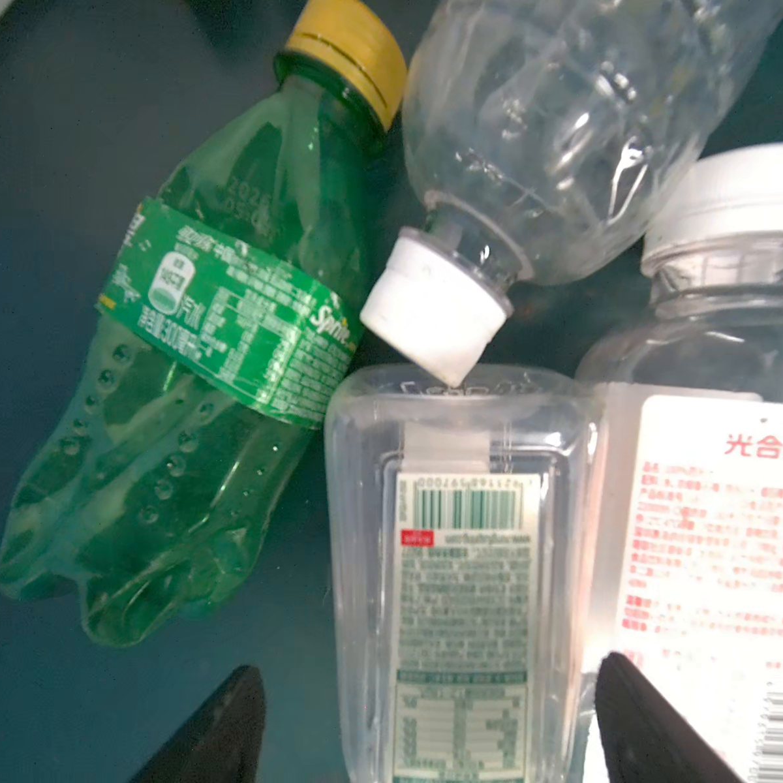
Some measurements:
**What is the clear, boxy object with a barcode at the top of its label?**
An empty plastic bottle

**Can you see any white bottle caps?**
Yes, there are white caps on two of the clear bottles.

**How far do the arm's fingertips sit from the green-printed label at (462, 542)?**
The green-printed label at (462, 542) is 3.4 centimeters away.

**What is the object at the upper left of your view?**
A green Sprite bottle

